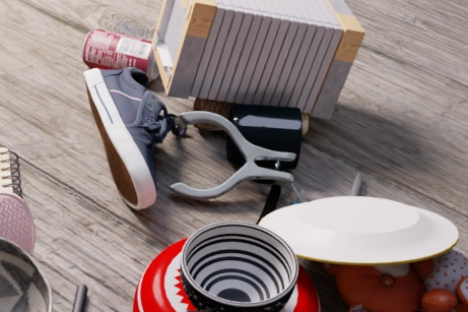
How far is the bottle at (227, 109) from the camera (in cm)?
134.3
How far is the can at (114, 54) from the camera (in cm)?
143.5
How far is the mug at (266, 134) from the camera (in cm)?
126.6
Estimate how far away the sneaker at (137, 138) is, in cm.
124.2
